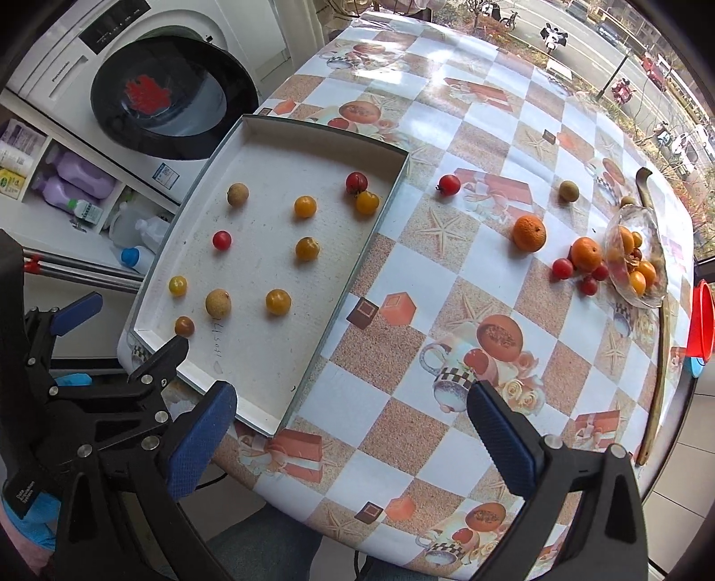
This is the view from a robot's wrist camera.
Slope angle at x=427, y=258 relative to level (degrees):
0 degrees
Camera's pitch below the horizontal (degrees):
79 degrees
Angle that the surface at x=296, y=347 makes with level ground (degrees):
2 degrees
